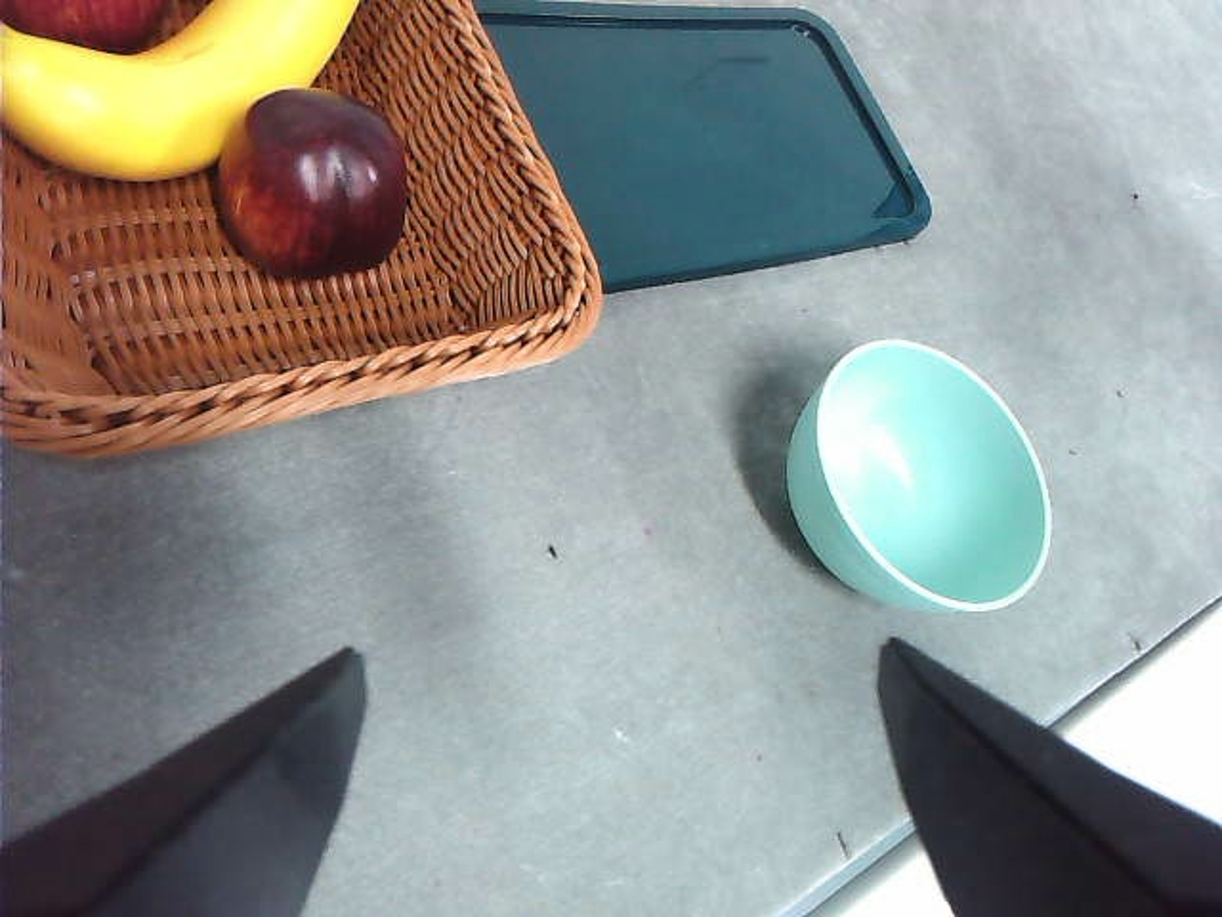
Could you tell me whether the plum would fit into a gap 0.11 m wide?

yep

How far are the basket @ (518, 287) and the plum @ (310, 182) from each other, in metres? Roughly is fine.

0.08 m

Is the basket or the plum the nearer one?

the plum

